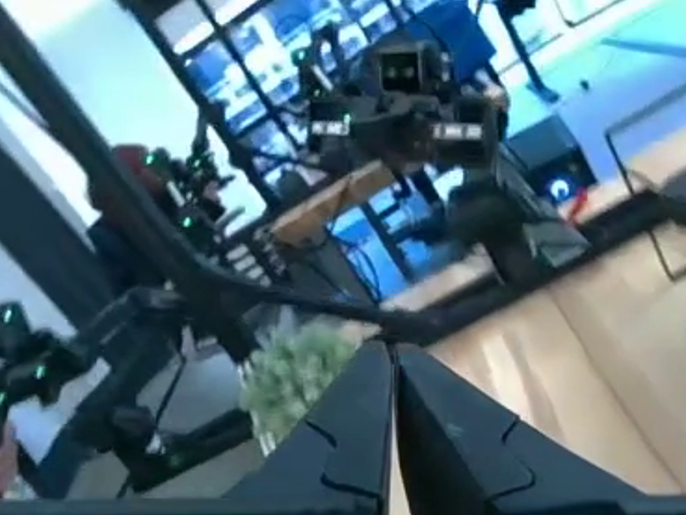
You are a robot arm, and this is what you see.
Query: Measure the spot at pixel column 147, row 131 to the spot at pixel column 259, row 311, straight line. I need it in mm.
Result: 3252 millimeters
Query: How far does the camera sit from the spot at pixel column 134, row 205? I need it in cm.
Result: 69.3 centimeters
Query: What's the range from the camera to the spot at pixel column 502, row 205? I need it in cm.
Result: 71.6 centimeters
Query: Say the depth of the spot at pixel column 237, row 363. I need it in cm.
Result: 78.8 centimeters
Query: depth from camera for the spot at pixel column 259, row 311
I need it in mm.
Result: 775 millimeters
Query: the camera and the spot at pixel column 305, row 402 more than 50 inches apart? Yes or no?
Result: no
